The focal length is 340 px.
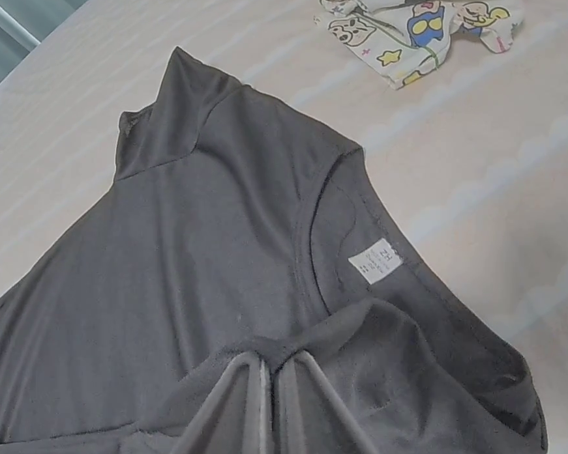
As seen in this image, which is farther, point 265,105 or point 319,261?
point 265,105

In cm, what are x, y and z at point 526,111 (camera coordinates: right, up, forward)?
(17.3, 7.6, 20.1)

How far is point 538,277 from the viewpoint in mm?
169

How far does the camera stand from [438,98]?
231 mm

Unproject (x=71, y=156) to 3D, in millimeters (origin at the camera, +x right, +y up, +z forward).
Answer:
(-308, 95, 428)

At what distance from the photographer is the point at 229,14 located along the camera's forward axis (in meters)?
0.400

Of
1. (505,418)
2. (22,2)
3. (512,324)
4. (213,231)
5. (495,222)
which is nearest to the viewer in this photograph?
(505,418)

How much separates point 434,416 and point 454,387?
1.9 cm

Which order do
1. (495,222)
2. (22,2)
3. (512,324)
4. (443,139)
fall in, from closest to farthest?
(512,324), (495,222), (443,139), (22,2)

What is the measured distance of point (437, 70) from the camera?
0.787ft

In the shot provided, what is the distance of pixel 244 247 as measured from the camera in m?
0.248

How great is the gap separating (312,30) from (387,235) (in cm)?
23.6

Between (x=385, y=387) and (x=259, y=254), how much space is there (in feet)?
0.392

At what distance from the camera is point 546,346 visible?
155 mm

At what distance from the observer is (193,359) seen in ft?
0.754

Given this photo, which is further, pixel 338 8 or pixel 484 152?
pixel 338 8

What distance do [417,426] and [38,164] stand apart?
1.996ft

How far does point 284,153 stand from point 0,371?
415 mm

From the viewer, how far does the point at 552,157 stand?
18.5 cm

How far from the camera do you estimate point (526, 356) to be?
0.158 m

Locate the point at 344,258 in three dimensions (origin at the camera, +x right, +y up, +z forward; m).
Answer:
(0.039, -0.021, 0.218)

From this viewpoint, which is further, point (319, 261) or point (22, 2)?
point (22, 2)

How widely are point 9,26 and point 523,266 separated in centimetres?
181.9
